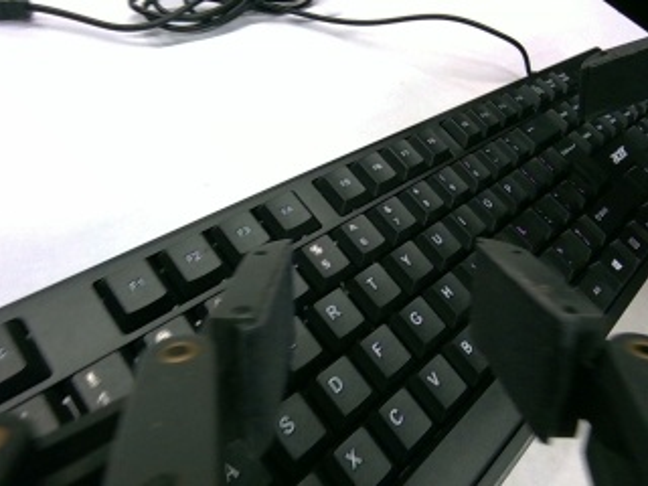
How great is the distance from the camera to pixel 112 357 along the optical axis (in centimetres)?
12.1

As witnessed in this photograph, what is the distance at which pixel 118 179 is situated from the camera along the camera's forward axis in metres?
0.178

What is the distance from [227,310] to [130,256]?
7.9cm

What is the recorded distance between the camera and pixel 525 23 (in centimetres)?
36.2

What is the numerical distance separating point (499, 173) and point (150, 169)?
0.159m

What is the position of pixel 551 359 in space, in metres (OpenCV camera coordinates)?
(0.038, 0.020, 0.071)

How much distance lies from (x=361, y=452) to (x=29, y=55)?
216mm

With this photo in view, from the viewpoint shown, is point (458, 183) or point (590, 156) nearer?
point (458, 183)

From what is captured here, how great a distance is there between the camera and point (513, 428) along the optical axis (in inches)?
5.64

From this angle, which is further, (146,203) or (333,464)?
(146,203)

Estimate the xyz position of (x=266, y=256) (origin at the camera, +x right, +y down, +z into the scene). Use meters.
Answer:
(-0.012, 0.003, 0.095)

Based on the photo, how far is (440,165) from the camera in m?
0.205

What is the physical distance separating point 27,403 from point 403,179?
0.150 m

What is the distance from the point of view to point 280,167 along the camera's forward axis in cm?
20.4

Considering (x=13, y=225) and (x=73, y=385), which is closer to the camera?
(x=73, y=385)

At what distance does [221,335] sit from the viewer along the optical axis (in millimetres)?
71

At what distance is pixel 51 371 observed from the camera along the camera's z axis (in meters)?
0.118

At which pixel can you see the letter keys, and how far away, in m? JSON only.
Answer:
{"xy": [412, 260], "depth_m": 0.165}
